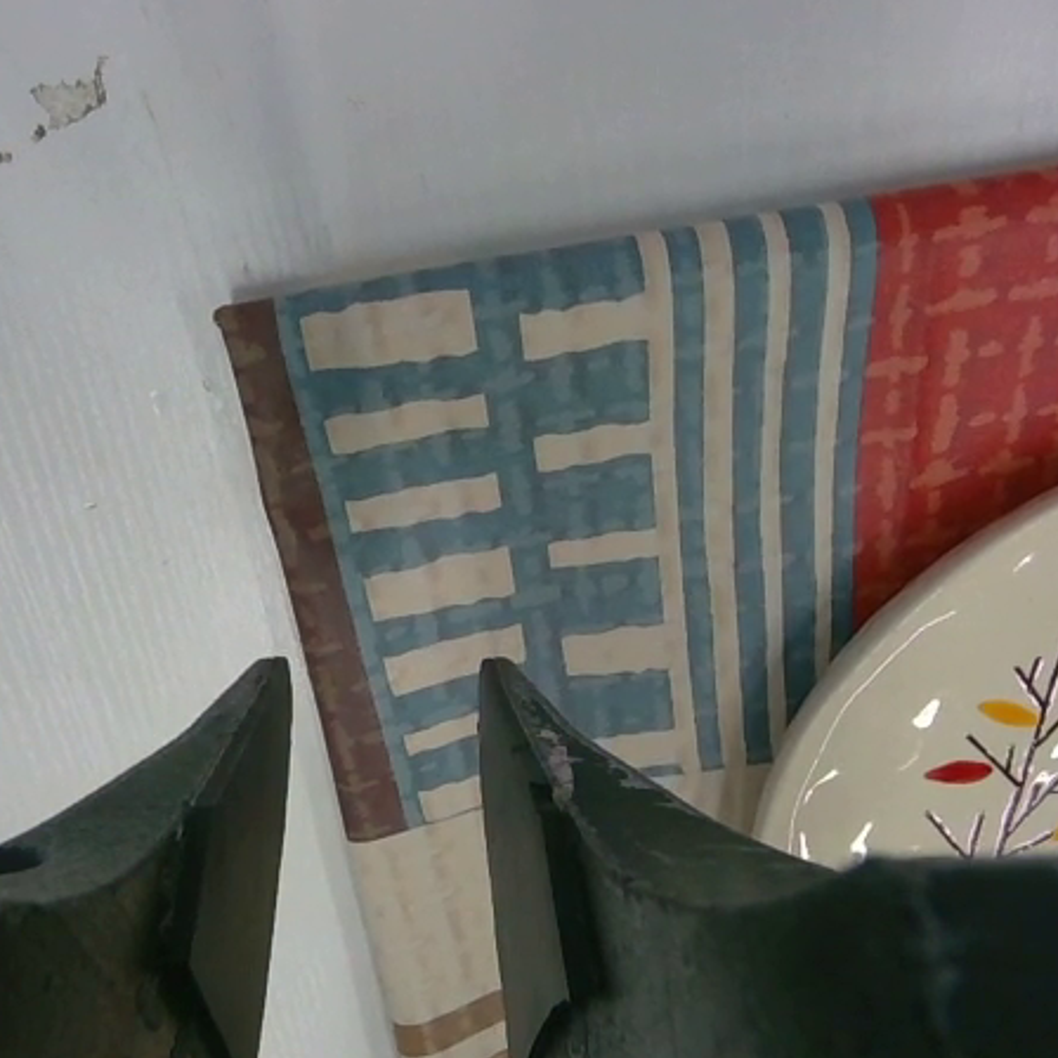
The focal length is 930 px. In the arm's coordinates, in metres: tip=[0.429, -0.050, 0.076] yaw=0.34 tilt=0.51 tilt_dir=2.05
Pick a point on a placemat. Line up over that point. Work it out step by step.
Placemat: pixel (641, 464)
Spot straight below the gripper: (400, 557)
Offset right in the image ≈ 0.050 m
Offset up in the image ≈ 0.021 m
Image right, in the arm's axes = (cos(yaw), sin(yaw)) = (cos(0.34), sin(0.34)) = (0.943, 0.333)
Image up, in the arm's axes = (-sin(yaw), cos(yaw)) = (-0.333, 0.943)
Move = offset right × image right + offset up × image up = 0.050 × (0.943, 0.333) + 0.021 × (-0.333, 0.943) = (0.040, 0.036) m
New position = tip + move = (0.429, -0.050) + (0.040, 0.036) = (0.469, -0.014) m
Distance to move = √(0.040² + 0.036²) = 0.054 m
Already lined up (within 0.02 m)? 0.054 ≥ 0.02, so no
